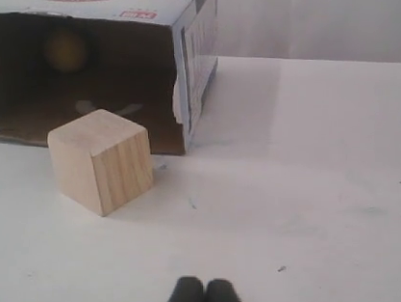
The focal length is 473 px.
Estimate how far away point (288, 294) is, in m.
0.327
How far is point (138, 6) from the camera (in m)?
0.444
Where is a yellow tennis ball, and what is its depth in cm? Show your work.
Pixel: (64, 47)
Endpoints: (44, 51), (87, 51)
Span in pixels = 87 - 44 = 43 px
Physical span ≈ 5.6 cm
Distance = focal length · physical span / span in pixels = 473 · 5.6 / 43 = 61.6 cm
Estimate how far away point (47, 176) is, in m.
0.452
